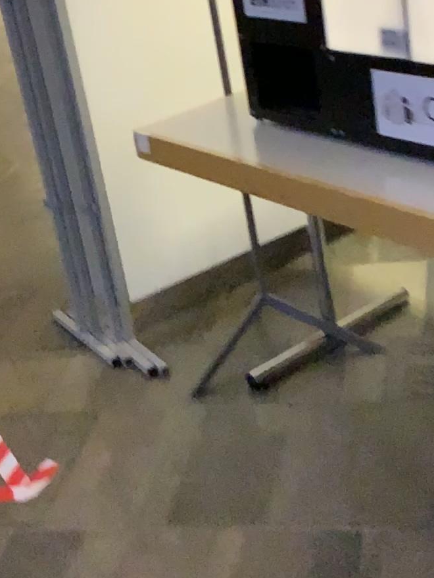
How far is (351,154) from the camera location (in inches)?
79.7

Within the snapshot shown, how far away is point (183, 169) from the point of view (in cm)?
224

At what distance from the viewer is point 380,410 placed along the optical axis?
257 centimetres

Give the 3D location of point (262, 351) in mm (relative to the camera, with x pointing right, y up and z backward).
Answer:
(126, -170, -2926)

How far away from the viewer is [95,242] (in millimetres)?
2818

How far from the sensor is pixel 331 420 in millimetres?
2573

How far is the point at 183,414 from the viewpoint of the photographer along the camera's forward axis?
8.86ft

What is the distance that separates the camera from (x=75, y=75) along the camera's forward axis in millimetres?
2628

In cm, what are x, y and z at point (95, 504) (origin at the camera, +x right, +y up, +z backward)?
(-28, -48, -243)

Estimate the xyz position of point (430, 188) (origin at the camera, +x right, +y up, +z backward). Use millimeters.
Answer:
(371, 175, -1807)

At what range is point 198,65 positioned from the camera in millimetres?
2884

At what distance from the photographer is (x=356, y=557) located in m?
2.12
